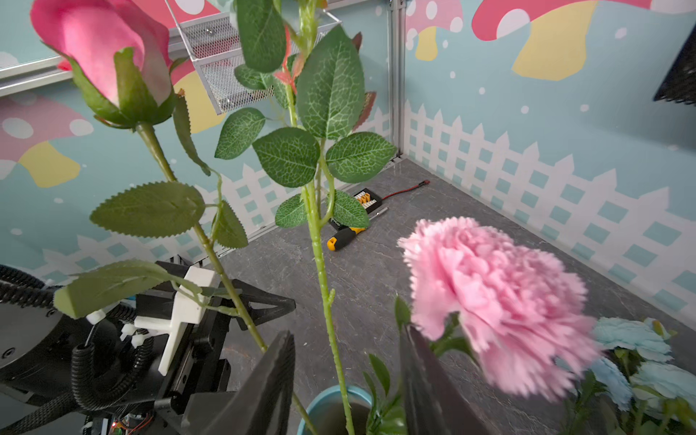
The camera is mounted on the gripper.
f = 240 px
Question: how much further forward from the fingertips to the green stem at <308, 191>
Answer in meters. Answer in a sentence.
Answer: The approach depth from the fingertips to the green stem at <308, 191> is about 0.074m.

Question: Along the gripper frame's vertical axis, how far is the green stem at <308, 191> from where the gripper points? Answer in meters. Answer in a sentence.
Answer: The up/down move of the end effector in its own frame that lines it up with the green stem at <308, 191> is 0.032m up.

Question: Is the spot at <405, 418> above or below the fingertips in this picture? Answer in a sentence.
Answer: In the picture, the spot at <405, 418> is below the fingertips.

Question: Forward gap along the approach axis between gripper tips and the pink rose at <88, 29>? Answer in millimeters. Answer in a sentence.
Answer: Measured along the approach axis, the fingertips are short of the pink rose at <88, 29> by 66mm.

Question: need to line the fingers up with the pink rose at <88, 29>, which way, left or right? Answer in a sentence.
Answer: In this image, the pink rose at <88, 29> sits on the gripper's left.

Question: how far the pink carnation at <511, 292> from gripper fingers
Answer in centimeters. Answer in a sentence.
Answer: Measured from the fingertips, the pink carnation at <511, 292> is 6.3cm away.

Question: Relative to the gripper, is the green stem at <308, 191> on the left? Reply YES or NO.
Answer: YES.

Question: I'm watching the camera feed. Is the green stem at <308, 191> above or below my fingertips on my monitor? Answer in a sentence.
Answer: The green stem at <308, 191> appears above the fingertips in the camera image.

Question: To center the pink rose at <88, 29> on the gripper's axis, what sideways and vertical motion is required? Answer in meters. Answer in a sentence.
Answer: The alignment correction needed for the pink rose at <88, 29> in the tool frame is 0.114m left and 0.107m up.

